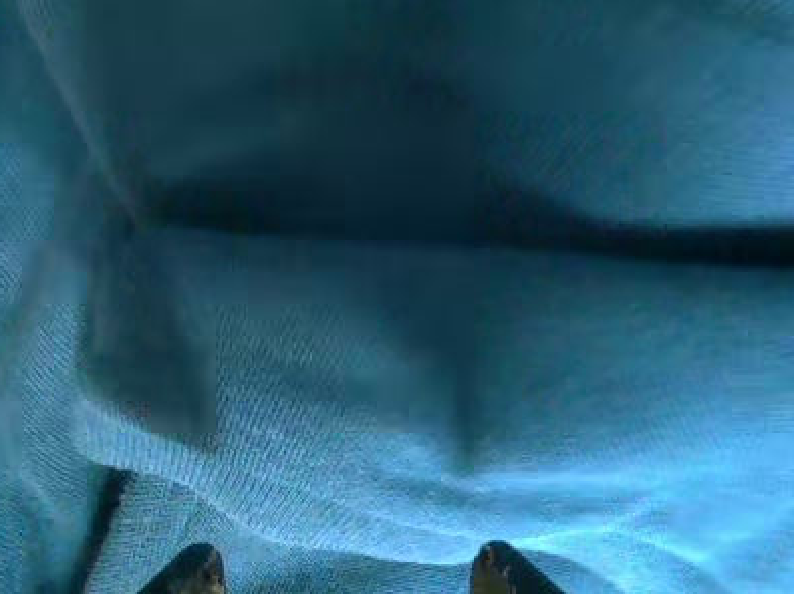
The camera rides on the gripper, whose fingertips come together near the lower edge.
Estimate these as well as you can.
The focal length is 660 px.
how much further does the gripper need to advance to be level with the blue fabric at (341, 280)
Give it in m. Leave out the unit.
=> 0.025
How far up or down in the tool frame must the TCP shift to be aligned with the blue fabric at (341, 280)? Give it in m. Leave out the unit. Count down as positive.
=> -0.037
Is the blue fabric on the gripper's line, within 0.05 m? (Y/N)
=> Y.
